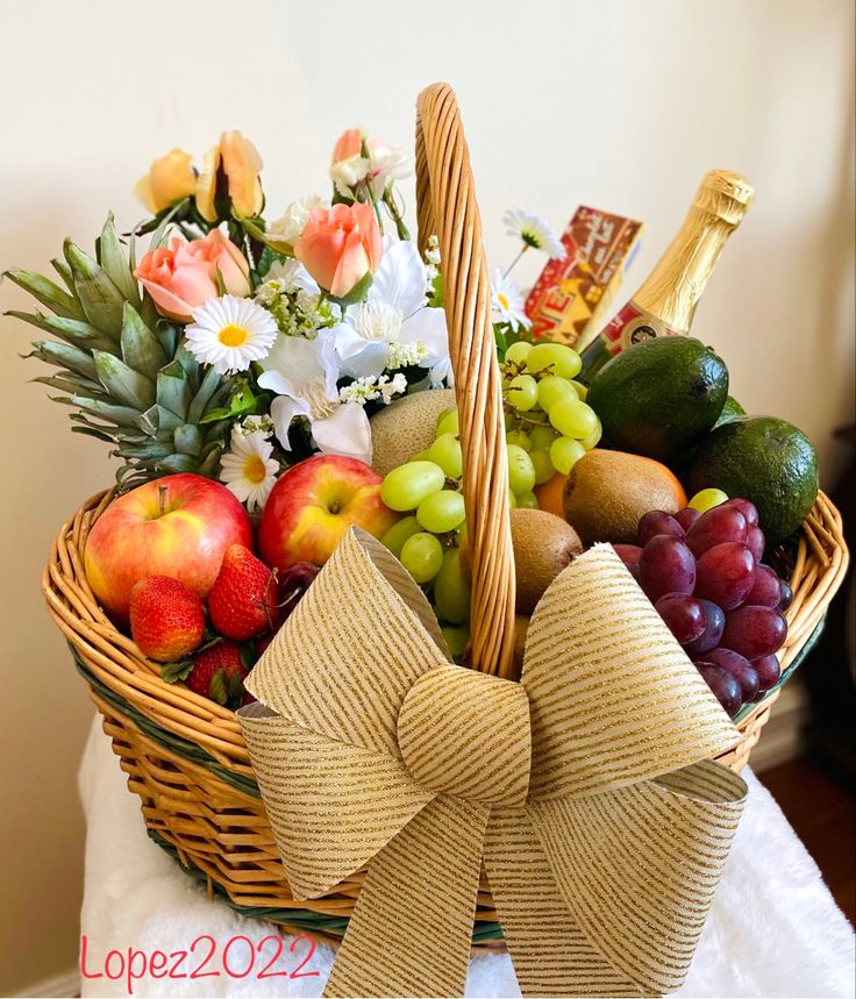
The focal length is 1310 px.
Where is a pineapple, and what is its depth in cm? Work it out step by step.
Pixel: (127, 366)
Edge pixels: (55, 262), (208, 476)
Span in pixels = √((208 - 55)² + (476 - 262)²) = 263 px
Physical span ≈ 14.9 cm
Depth = focal length · physical span / span in pixels = 1310 · 14.9 / 263 = 74.2 cm
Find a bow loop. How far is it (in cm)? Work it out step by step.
Pixel: (612, 686)
Edge pixels: (572, 563), (640, 779)
Span in pixels = √((640 - 572)² + (779 - 563)²) = 226 px
Physical span ≈ 9.6 cm
Depth = focal length · physical span / span in pixels = 1310 · 9.6 / 226 = 55.6 cm
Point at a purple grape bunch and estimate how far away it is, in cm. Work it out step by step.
Pixel: (715, 594)
Edge pixels: (678, 513), (762, 697)
Span in pixels = √((762 - 678)² + (697 - 513)²) = 202 px
Physical span ≈ 9.3 cm
Depth = focal length · physical span / span in pixels = 1310 · 9.3 / 202 = 60.3 cm
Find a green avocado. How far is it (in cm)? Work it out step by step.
Pixel: (660, 397)
Edge pixels: (600, 421), (726, 368)
Span in pixels = √((726 - 600)² + (421 - 368)²) = 137 px
Physical span ≈ 7.6 cm
Depth = focal length · physical span / span in pixels = 1310 · 7.6 / 137 = 72.7 cm
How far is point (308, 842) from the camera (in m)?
0.576
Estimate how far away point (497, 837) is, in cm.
59.0
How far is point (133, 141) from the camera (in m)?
0.855
